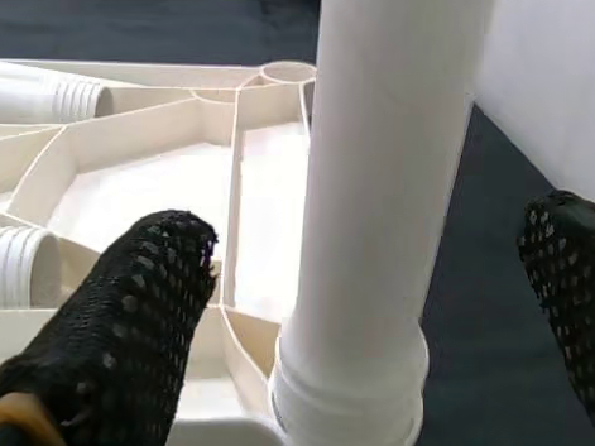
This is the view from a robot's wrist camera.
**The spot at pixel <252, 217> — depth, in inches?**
10.4 inches

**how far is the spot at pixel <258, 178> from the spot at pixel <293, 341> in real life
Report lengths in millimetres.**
172 millimetres

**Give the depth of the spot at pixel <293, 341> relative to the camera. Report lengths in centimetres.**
13.5 centimetres

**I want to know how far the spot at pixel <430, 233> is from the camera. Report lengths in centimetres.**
10.9 centimetres

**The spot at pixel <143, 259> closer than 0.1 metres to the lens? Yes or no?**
yes

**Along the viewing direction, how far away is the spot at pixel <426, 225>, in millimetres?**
106 millimetres

